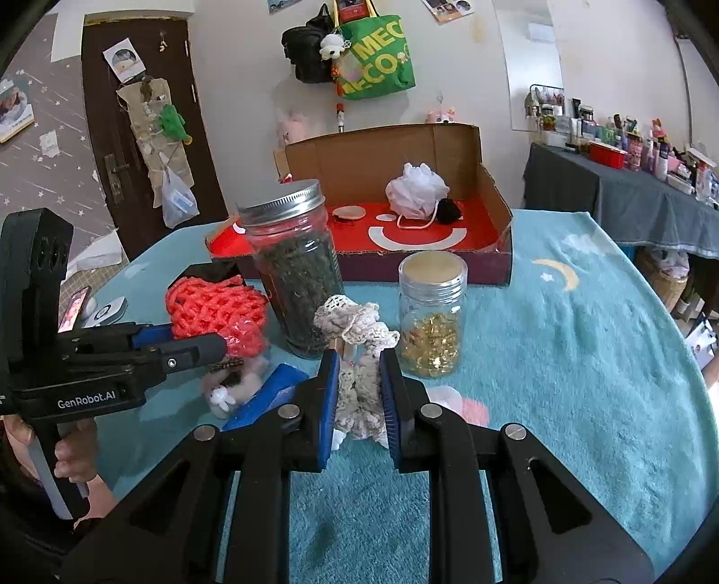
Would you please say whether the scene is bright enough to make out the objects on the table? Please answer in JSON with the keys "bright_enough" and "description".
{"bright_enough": true, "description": "The scene is well lit and the objects on the table are easy to see."}
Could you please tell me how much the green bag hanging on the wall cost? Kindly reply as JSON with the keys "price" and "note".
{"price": null, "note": "The price of the bag can't be told from the photo."}
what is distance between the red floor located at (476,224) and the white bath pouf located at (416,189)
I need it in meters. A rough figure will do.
Approximately 0.10 meters
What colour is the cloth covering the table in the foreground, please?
The cloth is light blue, with a slightly teal tint.
